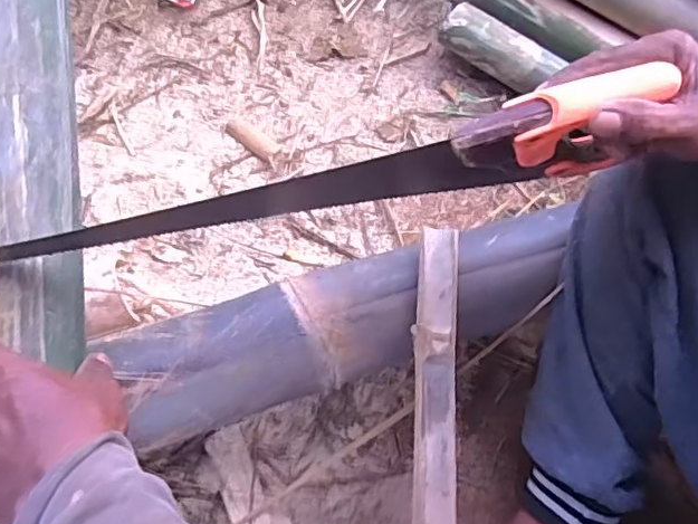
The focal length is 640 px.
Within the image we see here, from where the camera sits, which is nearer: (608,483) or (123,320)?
(608,483)

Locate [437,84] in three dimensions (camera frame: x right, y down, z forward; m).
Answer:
(0.109, -0.218, 0.763)

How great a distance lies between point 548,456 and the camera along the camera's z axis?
1.787 ft

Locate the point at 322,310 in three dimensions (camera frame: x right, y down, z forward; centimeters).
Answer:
(-2.1, 3.8, 51.9)

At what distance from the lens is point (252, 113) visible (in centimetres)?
76.6

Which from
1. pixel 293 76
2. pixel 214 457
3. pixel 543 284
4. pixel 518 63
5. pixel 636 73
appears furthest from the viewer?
pixel 293 76

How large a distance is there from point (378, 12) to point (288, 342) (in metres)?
0.492

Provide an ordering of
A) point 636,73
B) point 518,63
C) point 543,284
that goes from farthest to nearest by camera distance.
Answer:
point 518,63, point 543,284, point 636,73

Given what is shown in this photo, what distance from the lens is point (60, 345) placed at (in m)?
0.452

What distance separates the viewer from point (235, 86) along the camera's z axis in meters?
0.782

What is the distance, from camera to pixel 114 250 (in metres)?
0.705

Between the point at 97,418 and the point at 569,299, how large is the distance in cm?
36.9

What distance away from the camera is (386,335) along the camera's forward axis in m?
0.530

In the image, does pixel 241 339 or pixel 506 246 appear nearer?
pixel 241 339

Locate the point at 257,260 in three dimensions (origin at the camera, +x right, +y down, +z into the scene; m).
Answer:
(-0.099, -0.002, 0.703)

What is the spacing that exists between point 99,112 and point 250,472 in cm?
46.0

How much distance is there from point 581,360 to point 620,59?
0.837 feet

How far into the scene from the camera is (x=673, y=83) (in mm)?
371

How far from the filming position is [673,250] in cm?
45.1

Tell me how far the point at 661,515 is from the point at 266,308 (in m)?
0.421

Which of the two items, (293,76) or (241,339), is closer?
(241,339)

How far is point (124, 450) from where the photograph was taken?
0.355m

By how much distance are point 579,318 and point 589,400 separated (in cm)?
6.6
